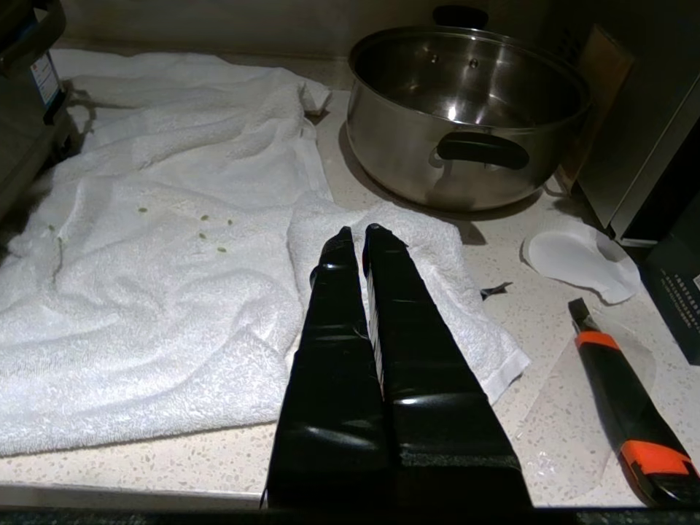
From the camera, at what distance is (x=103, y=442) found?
0.296 meters

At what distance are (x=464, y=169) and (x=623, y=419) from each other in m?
0.244

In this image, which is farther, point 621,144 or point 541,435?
point 621,144

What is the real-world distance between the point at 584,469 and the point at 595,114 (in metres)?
0.364

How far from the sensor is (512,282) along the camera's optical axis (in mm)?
446

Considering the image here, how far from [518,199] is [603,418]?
0.232 metres

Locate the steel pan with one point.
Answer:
(466,116)

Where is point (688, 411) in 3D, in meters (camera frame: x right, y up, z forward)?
(0.264, -0.116, 0.371)

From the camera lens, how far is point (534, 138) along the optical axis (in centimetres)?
42.5

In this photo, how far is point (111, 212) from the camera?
43.9 centimetres

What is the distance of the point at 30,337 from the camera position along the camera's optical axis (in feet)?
1.108

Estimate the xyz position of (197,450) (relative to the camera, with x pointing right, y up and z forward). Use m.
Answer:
(-0.103, -0.127, 0.308)

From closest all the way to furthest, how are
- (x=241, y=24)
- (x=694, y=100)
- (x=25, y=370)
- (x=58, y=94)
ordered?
(x=25, y=370)
(x=694, y=100)
(x=58, y=94)
(x=241, y=24)

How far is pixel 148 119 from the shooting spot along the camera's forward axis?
0.542 metres

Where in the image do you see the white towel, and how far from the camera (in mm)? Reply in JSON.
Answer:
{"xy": [152, 291], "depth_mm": 379}

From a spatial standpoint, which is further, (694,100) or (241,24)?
(241,24)

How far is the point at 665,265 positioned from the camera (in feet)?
1.459

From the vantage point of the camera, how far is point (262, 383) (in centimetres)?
32.4

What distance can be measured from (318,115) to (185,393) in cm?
42.8
